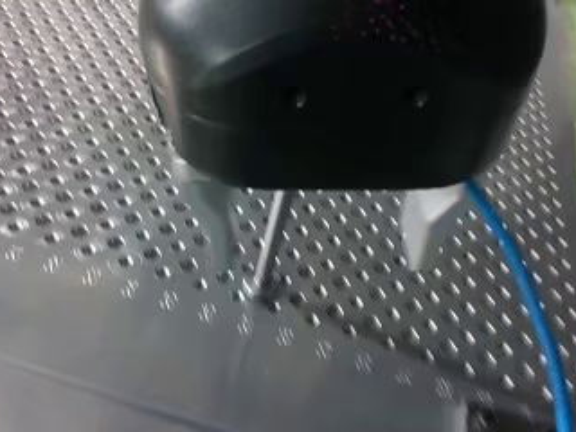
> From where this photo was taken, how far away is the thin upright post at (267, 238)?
10.0 inches.
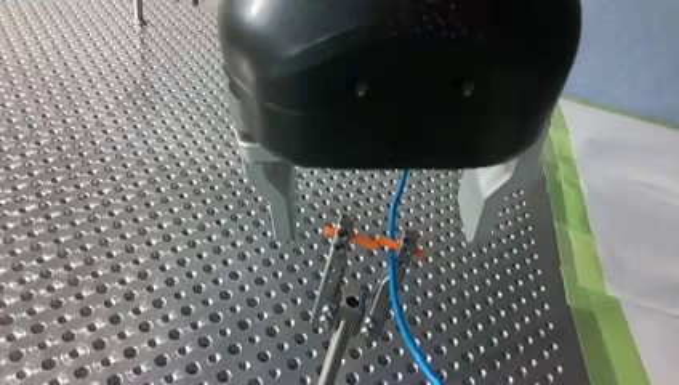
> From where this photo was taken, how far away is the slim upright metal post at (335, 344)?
9.0 inches.
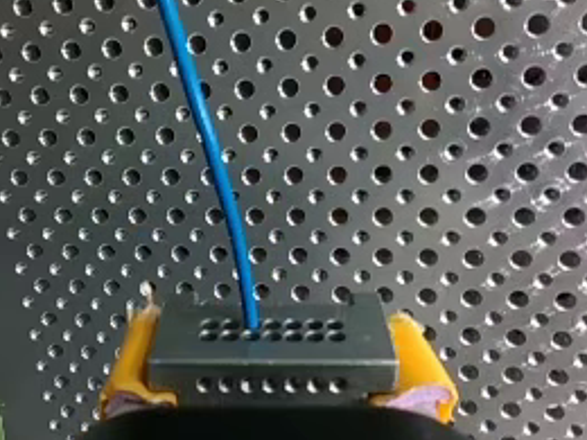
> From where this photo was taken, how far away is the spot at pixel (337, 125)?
12.1 inches.
